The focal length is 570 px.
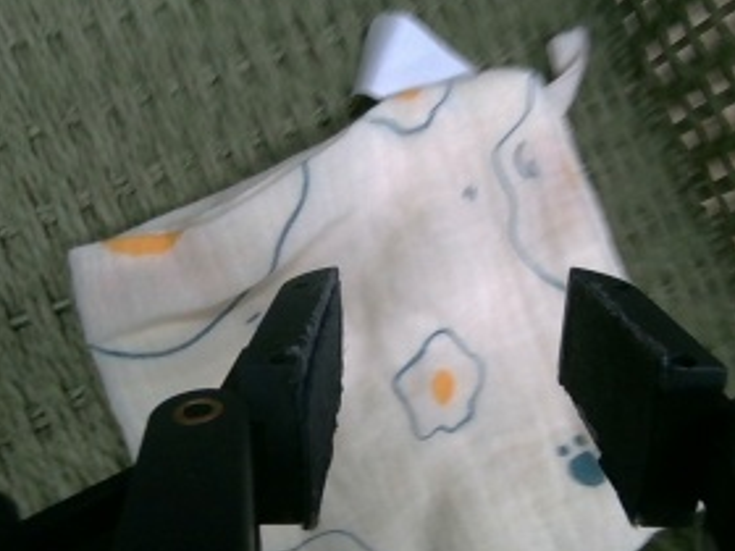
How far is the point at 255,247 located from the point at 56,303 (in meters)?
0.061

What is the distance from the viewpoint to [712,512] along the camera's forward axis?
0.067 m

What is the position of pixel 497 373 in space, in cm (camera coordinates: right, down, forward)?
(3.9, 2.9, 16.8)

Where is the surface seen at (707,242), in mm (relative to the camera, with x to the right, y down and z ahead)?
(121, -12, 195)

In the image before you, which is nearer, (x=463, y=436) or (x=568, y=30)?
(x=463, y=436)

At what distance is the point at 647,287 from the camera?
0.190 metres

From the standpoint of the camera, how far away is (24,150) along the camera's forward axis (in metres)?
0.166

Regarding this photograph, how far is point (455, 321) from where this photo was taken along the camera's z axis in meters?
0.167

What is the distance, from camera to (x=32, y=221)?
0.540 ft

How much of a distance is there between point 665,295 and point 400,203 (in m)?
0.102

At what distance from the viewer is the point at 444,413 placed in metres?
0.165

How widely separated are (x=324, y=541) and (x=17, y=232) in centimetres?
12.2

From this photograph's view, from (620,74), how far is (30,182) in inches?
7.62

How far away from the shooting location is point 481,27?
0.631 ft

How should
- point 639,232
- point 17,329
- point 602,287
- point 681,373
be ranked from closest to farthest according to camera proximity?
point 681,373, point 602,287, point 17,329, point 639,232

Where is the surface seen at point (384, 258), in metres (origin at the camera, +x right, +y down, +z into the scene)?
(0.005, -0.005, 0.163)

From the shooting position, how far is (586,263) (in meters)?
0.175

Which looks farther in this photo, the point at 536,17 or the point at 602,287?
the point at 536,17

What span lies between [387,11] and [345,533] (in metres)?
0.163

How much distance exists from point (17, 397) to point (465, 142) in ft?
0.470

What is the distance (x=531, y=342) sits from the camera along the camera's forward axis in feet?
0.557

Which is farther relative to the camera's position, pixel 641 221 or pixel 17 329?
pixel 641 221

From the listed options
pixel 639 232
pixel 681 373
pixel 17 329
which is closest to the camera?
pixel 681 373
